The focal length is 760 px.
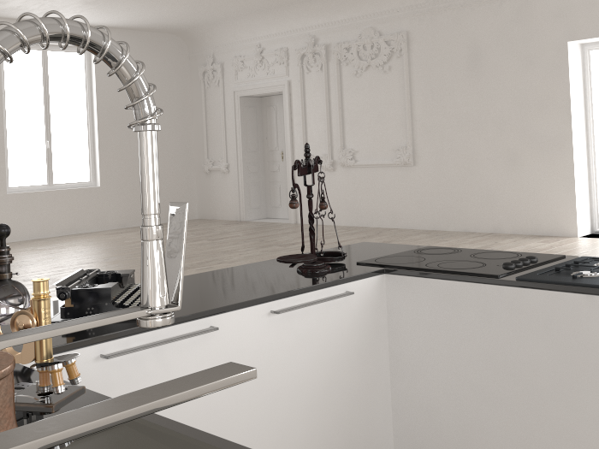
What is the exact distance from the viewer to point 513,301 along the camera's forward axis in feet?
8.22

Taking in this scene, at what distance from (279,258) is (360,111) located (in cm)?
996

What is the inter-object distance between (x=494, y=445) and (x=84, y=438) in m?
1.70

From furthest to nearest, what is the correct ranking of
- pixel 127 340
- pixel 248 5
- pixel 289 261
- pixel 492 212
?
pixel 248 5 > pixel 492 212 > pixel 289 261 > pixel 127 340

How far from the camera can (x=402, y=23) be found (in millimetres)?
11620

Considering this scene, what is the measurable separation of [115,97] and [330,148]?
14.4ft

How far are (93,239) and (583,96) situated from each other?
8.02 m

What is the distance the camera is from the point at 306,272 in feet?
9.36

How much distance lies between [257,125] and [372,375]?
12329 mm

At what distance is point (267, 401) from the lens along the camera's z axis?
2460 millimetres

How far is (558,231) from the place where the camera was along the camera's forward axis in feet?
33.7

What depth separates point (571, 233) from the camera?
33.3 ft

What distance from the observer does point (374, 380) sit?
2.84 meters

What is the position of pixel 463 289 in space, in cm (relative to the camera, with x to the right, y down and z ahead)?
(56, 22, 263)

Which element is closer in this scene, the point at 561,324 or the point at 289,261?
the point at 561,324

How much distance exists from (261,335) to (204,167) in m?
13.1

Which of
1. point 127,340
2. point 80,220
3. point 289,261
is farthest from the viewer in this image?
point 80,220

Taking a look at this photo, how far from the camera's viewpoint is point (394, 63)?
11821mm

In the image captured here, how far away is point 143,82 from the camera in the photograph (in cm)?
62

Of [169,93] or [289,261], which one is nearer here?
[289,261]

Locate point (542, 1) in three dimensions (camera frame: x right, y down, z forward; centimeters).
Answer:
(329, -302, 999)

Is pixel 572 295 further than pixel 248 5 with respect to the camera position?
No

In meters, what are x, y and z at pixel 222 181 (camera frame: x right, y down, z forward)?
(-1.53, -0.86, 15.09)
